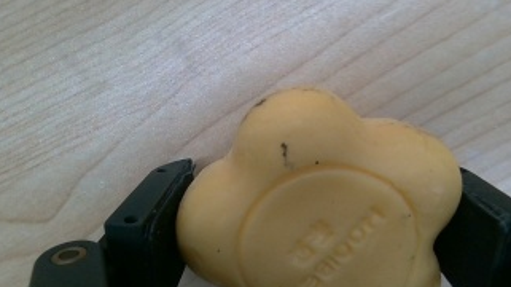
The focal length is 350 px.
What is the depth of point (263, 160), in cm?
6.5
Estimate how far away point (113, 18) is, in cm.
9.8
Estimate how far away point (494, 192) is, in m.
0.076
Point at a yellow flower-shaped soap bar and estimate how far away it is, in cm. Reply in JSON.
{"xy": [315, 214], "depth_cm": 6.6}
